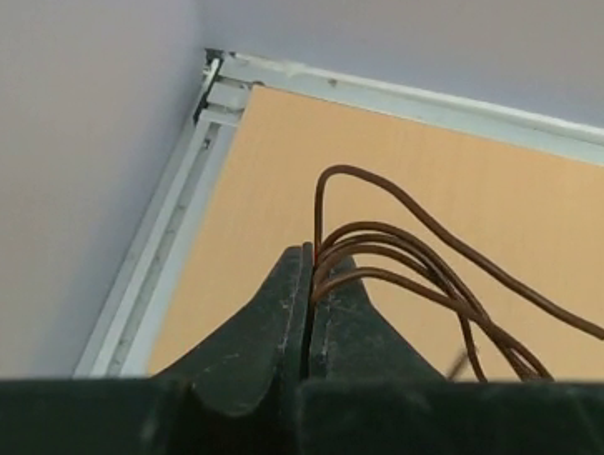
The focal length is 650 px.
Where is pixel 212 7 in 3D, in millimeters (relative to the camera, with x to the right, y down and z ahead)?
(-72, -177, 520)

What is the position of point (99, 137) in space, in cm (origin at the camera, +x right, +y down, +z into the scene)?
(-12.6, -5.6, 41.1)

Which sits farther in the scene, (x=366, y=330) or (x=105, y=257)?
(x=105, y=257)

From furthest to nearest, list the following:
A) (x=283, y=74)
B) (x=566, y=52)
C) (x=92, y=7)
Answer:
(x=283, y=74)
(x=566, y=52)
(x=92, y=7)

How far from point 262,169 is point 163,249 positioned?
92 mm

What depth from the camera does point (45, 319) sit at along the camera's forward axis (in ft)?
1.316

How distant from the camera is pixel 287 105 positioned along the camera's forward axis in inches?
20.41

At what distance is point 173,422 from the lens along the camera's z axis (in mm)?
40

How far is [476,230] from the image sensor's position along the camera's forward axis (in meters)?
0.471

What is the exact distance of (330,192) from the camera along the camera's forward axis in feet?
1.587

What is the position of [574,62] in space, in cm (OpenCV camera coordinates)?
(20.4, -12.3, 46.7)

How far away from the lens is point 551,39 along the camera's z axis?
454 mm

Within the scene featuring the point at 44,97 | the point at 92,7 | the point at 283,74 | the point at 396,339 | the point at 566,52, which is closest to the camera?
the point at 396,339

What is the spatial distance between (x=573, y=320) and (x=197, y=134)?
0.317 metres

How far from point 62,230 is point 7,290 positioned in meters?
0.054

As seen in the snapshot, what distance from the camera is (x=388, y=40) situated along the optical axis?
1.642 ft

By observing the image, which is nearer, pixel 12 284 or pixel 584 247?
pixel 12 284

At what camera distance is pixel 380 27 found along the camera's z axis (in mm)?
490

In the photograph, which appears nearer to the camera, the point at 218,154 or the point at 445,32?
the point at 445,32

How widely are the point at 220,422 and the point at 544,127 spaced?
528mm

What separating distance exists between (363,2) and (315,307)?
0.410m

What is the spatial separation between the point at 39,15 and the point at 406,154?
0.282m

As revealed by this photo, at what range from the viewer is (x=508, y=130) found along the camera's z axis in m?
0.521
